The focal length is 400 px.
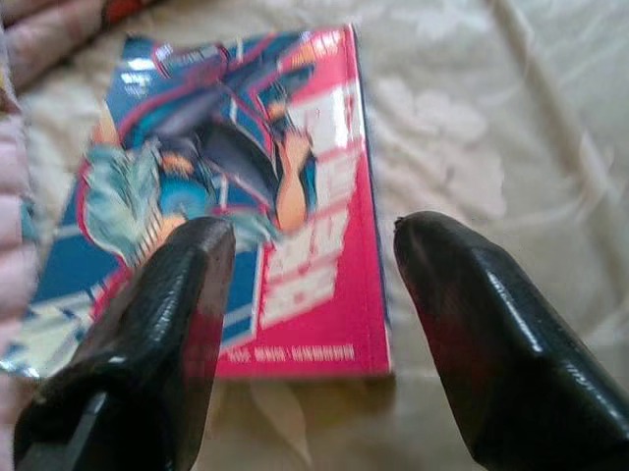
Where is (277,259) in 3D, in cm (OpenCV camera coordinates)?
(-1.5, 1.2, 16.3)

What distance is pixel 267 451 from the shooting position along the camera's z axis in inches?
5.46

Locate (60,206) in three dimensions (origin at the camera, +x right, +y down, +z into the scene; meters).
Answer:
(-0.130, -0.012, 0.202)

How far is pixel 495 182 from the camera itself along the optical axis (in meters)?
0.177

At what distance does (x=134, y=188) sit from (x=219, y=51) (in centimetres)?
10.8

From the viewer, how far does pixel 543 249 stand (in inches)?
6.19

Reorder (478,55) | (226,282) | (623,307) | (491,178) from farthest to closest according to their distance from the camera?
(478,55)
(491,178)
(623,307)
(226,282)

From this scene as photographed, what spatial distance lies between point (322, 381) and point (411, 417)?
33mm

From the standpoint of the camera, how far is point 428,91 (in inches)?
8.45

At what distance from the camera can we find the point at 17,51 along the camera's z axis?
26.1cm

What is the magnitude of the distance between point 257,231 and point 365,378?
74mm

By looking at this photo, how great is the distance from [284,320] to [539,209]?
117 mm

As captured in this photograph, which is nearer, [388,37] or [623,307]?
[623,307]

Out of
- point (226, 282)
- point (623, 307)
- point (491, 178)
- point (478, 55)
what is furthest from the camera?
point (478, 55)

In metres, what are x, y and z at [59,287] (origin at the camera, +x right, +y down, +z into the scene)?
(-0.104, 0.023, 0.161)

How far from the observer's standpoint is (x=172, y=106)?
21.6 centimetres

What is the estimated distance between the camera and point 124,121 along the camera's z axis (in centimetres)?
21.1

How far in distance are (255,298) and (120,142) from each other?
0.379 ft

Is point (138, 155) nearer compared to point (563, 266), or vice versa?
point (563, 266)

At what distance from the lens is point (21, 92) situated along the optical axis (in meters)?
0.262

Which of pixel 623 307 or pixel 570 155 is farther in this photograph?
pixel 570 155

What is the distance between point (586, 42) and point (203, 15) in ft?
0.808

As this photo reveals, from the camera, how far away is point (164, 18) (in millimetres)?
289
